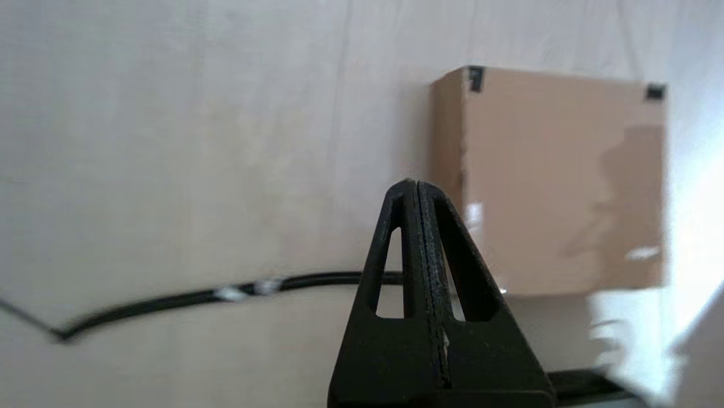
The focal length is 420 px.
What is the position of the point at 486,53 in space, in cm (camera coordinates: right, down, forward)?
(20.2, -24.5, 66.5)

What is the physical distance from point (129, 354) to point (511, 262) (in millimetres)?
565

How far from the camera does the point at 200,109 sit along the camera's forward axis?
59.2cm

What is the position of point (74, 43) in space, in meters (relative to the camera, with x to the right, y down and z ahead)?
(-0.374, -0.209, 0.553)

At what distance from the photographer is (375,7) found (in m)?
0.62

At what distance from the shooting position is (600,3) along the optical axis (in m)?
0.69

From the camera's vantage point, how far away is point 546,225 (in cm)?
57.2

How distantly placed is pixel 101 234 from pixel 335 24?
1.467ft

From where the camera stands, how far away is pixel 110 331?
598 millimetres

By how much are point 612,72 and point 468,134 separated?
37.0cm

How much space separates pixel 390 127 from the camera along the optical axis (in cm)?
64.7

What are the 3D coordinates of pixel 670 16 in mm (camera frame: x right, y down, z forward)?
(562, -340, 725)

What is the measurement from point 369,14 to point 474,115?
0.751 feet

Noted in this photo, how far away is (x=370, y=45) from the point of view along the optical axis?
629 millimetres

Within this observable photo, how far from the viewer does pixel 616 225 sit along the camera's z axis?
1.955ft

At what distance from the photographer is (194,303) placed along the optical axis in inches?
24.18

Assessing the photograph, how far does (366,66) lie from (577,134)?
32.7 centimetres

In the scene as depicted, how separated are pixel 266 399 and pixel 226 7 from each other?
1.923ft
